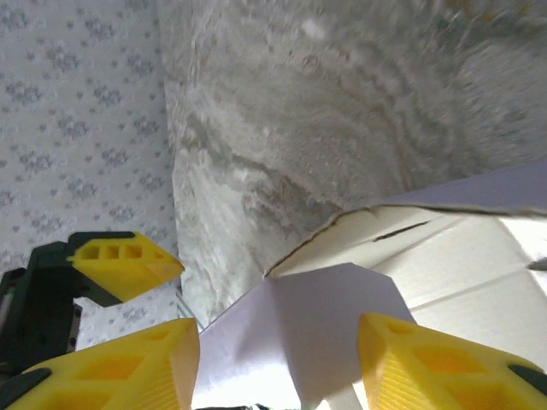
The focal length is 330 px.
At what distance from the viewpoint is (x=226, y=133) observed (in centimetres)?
43.9

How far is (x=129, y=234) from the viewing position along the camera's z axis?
215 millimetres

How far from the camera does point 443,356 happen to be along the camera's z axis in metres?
0.072

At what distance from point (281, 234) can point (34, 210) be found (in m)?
0.497

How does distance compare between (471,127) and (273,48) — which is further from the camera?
(273,48)

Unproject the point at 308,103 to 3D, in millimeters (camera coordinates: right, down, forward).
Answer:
(30, -90, 296)

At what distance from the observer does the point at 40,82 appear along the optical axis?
22.30 inches

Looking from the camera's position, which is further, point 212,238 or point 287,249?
point 212,238

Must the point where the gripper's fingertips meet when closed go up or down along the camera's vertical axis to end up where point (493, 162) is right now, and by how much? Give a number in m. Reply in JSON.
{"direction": "up", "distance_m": 0.058}

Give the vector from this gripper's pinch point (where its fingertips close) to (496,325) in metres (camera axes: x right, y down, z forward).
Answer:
(0.124, 0.032, 0.093)

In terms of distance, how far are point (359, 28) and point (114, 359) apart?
0.249 metres

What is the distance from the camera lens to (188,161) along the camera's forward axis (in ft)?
1.907

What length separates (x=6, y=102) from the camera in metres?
0.547

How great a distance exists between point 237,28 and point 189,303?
0.545 m

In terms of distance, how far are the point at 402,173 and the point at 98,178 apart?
0.598 m

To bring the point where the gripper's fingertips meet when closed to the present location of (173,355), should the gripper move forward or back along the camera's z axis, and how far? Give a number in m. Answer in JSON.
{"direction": "back", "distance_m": 0.019}

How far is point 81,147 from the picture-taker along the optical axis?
2.023 ft

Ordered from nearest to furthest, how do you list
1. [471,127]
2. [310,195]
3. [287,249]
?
1. [471,127]
2. [310,195]
3. [287,249]

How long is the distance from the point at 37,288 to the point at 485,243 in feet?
0.842

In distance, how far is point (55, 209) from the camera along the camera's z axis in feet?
2.008

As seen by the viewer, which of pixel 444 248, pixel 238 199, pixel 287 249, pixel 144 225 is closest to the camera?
pixel 444 248

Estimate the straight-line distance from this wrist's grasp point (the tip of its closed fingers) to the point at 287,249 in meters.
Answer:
0.264

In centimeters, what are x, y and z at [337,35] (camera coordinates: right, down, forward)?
(4.8, -13.1, 25.6)

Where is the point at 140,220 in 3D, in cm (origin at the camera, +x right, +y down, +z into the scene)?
(-28.2, 3.3, 70.1)

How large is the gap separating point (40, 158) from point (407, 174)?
0.624 meters

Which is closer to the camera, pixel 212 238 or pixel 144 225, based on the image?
pixel 212 238

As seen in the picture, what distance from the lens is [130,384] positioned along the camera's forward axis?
59 mm
